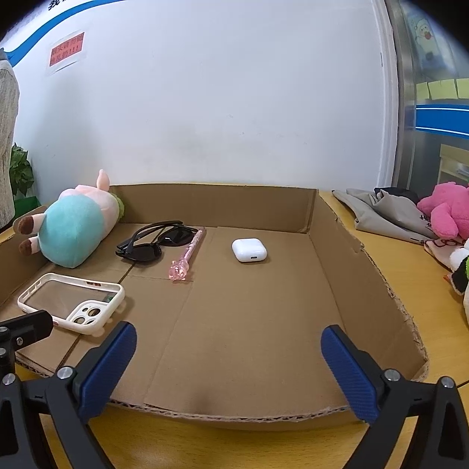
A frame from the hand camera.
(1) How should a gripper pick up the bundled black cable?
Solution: Grip the whole bundle gently, avoiding snagging loose loops
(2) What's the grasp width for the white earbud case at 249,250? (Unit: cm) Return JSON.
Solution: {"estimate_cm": 4.5}
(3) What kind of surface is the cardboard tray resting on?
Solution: A yellowish wooden tabletop
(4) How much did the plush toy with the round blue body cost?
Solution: The photo can't tell us what the plush toy cost.
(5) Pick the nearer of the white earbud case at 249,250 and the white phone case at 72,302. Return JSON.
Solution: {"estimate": "white phone case"}
